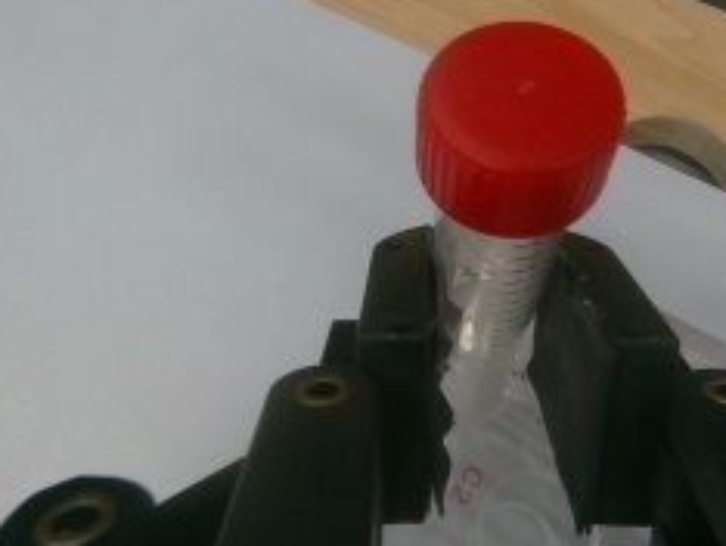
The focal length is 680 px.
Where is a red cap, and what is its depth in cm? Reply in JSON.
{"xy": [519, 100], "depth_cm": 5.4}
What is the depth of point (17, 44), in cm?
24.4
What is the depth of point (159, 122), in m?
0.225
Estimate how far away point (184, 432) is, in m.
0.177
